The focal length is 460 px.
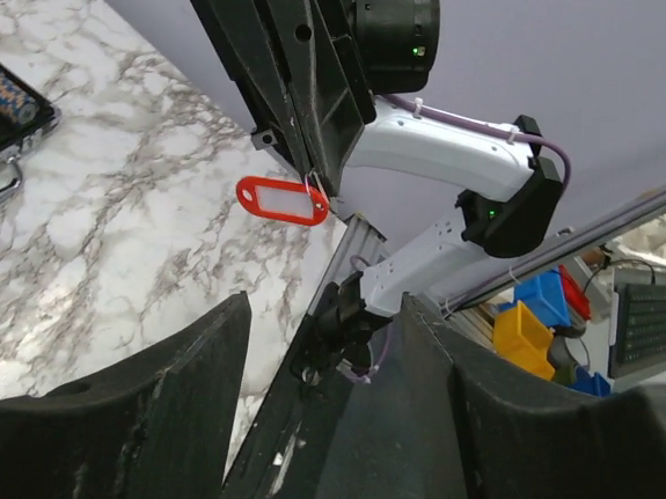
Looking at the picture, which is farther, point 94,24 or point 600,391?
point 600,391

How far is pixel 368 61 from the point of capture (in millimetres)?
319

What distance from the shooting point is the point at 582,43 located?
2.106 feet

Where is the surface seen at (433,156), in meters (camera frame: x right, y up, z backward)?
(0.091, 0.083, -0.406)

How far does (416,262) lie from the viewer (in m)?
0.569

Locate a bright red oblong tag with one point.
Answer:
(283, 200)

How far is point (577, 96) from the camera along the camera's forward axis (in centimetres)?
68.9

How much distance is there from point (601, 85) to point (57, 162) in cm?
78.3

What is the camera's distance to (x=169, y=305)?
23.95 inches

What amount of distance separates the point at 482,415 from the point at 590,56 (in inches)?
29.53

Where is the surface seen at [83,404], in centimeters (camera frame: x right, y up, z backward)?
(-3.4, -2.1, -6.3)

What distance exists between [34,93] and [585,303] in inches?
60.74

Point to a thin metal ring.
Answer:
(314, 184)

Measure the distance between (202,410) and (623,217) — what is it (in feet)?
2.783

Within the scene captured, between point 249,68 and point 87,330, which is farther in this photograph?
point 87,330

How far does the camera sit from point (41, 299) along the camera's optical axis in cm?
51.3

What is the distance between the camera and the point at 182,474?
0.090 meters

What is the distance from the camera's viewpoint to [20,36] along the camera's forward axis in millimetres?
654
